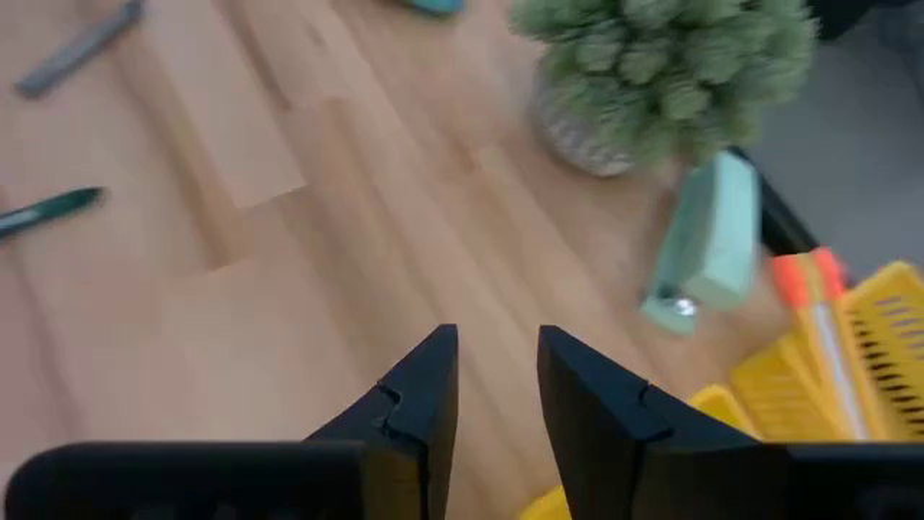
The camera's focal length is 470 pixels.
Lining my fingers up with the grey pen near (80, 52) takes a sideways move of 22.4 cm to the left.
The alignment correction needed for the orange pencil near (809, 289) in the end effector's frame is 15.2 cm to the right and 3.2 cm down.
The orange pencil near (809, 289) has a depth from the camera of 21.6 cm.
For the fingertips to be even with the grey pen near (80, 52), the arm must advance 19.0 cm.
